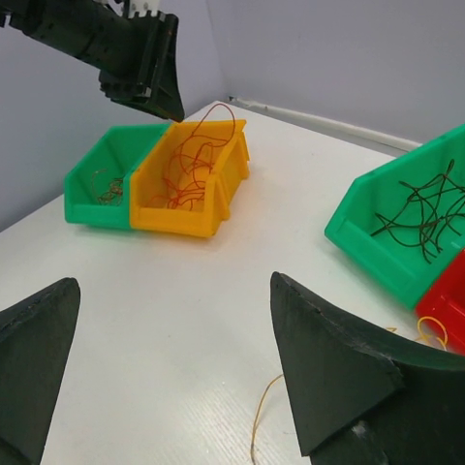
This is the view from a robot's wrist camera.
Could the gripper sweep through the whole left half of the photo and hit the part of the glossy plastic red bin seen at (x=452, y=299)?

no

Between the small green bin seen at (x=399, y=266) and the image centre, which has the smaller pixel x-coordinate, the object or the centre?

the centre

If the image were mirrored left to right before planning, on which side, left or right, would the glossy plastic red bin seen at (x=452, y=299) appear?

left

